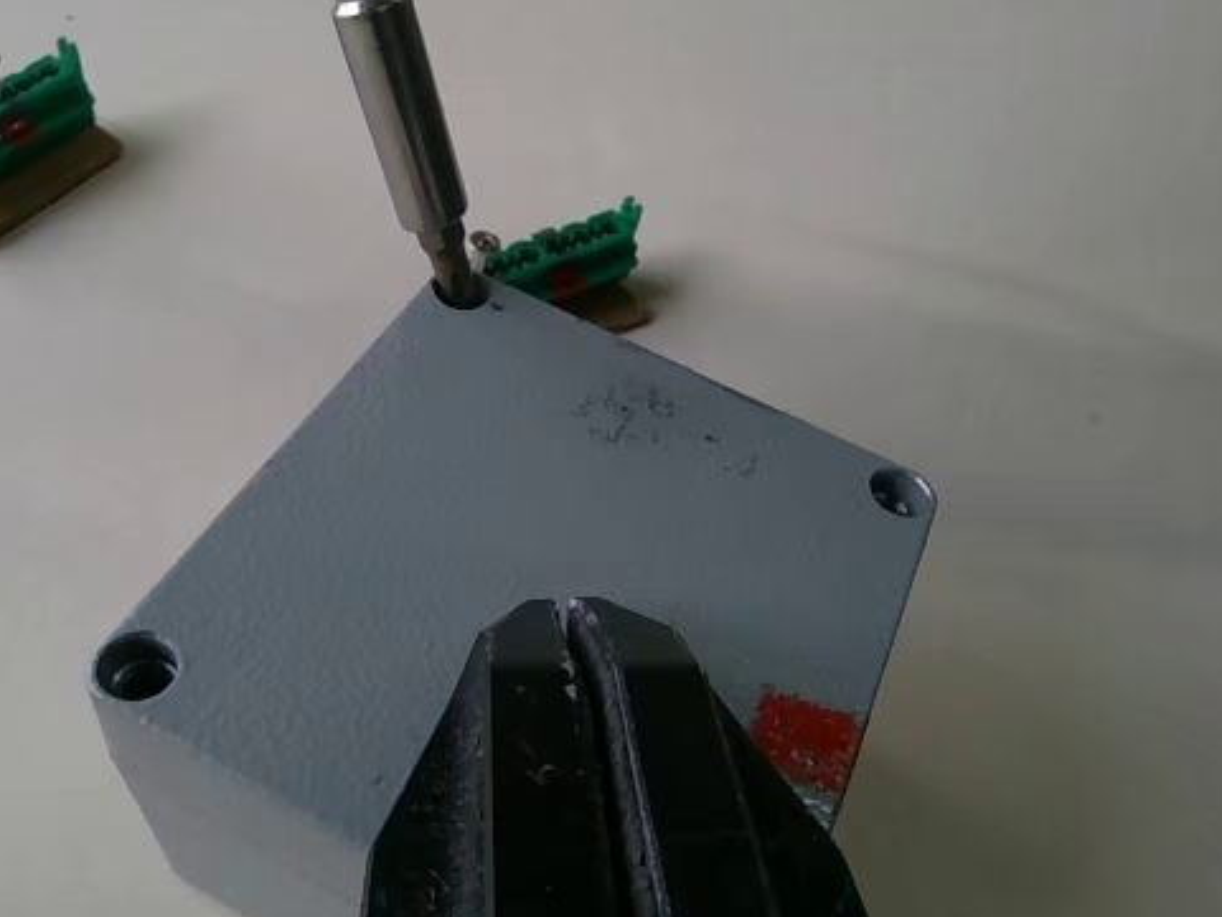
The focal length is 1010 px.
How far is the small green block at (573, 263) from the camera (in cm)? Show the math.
True span: about 1.3 cm
Opposite edges: (560, 230), (584, 291)
Span in pixels = sqrt((584 - 560)^2 + (291 - 230)^2) = 66 px
Distance from the camera = focal length * true span / span in pixels = 1010 * 1.3 / 66 = 19.9 cm
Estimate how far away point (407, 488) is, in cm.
11.6
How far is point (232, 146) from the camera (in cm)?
23.6
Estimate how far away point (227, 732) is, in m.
0.097
